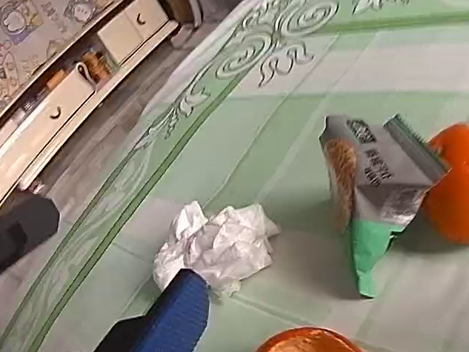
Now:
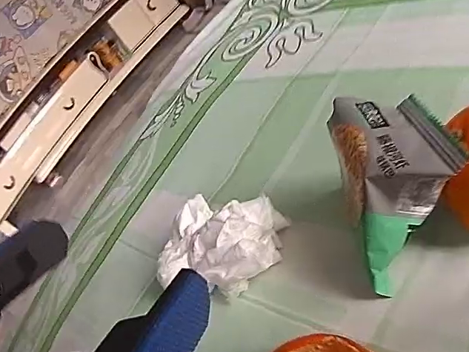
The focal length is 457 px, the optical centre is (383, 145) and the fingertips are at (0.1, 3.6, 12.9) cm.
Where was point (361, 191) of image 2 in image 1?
[349, 199]
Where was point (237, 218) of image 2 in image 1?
[233, 222]
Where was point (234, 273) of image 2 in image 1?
[229, 273]
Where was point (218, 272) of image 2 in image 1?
[213, 272]
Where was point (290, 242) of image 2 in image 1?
[280, 248]
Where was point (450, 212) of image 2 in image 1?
[428, 222]
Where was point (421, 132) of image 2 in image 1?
[405, 148]
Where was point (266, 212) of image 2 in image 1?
[259, 219]
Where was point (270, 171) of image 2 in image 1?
[263, 181]
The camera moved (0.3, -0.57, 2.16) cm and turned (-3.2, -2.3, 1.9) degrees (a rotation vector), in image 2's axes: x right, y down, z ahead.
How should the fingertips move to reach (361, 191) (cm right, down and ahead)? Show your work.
Same point in image 1: (349, 199)
Lens distortion: small
Corrected for the turn = (349, 199) rotated by (3.2, 2.3, -1.9) degrees = (369, 174)
Parallax in y = 174 - 191 = -17 px
Pixels from centre = 174 - 145 = 29 px
Depth = (focal length * move down - pixels from centre * move ahead) / parallax = (457 * (-0.57) - 29 * 2.16) / (-17) = (-260.49 - 62.64) / (-17) = -323.13 / (-17) = 19.0 cm
Right of the camera = (x - centre x) * depth / focal length = (361 - 383) * 19.0 / 457 = -0.9 cm
Down from the camera = (y - centre y) * depth / focal length = (191 - 145) * 19.0 / 457 = 1.9 cm
From the fingertips = (right, down, depth) - fingertips = (-0.9, 1.9, 19.0) - (0.1, 3.6, 12.9) = (-1.0, -1.7, 6.1) cm
If I closed now, would that point be between the fingertips? no
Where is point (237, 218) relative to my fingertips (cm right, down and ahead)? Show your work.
Same point in image 1: (233, 222)
Lens distortion: small
Corrected for the turn = (233, 222) rotated by (3.2, 2.3, -1.9) degrees = (256, 200)
Parallax in x = 256 - 237 = 19 px
Pixels from centre = 256 - 383 = -127 px
Depth = (focal length * move right - pixels from centre * move ahead) / parallax = (457 * 0.3 - (-127) * 2.16) / 19 = (137.1 - (-274.32)) / 19 = 411.42 / 19 = 21.7 cm
Right of the camera ≈ -7.2 cm
Down from the camera ≈ 3.6 cm
From the fingertips = (right, down, depth) - fingertips = (-7.2, 3.6, 21.7) - (0.1, 3.6, 12.9) = (-7.3, 0.0, 8.8) cm
If I closed now, would that point be between the fingertips? no
